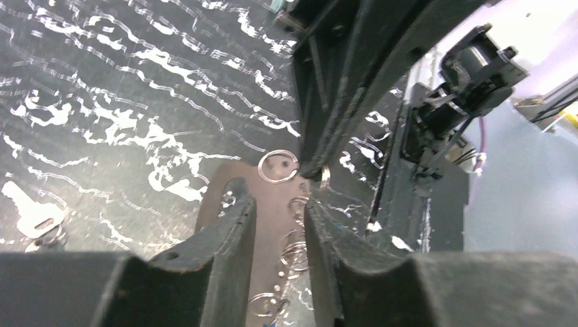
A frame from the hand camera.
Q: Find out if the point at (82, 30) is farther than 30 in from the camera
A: Nope.
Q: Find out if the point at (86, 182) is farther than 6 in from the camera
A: Yep.
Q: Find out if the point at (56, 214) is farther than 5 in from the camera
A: Yep.
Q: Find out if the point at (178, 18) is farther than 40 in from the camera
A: Nope.
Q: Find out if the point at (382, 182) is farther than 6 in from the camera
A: Yep.
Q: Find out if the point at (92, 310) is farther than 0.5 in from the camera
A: Yep.
